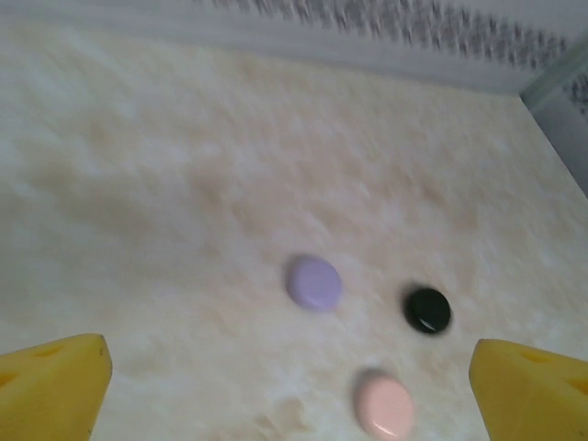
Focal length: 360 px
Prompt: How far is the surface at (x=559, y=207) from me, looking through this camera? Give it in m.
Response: I'd estimate 0.548 meters.

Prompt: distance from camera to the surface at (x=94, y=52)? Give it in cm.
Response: That's 39.1 centimeters.

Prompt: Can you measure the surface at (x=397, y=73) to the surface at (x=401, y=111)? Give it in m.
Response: About 0.106 meters.

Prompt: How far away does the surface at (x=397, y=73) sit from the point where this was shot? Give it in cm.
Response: 59.2 centimeters.

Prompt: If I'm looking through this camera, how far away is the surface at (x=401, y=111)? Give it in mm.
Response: The camera is 529 millimeters from the surface at (x=401, y=111).

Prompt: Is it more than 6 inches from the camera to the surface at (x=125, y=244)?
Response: Yes.

